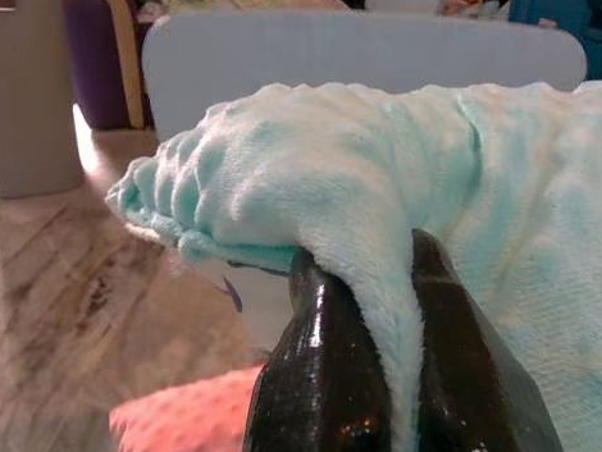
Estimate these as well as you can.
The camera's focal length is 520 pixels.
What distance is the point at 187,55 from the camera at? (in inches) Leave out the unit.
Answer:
14.9
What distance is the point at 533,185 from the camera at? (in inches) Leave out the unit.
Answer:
4.7
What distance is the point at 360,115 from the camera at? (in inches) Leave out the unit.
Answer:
4.6
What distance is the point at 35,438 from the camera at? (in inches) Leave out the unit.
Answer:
31.8
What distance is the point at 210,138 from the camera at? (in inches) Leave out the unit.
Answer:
4.8
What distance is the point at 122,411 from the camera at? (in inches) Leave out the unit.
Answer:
17.8
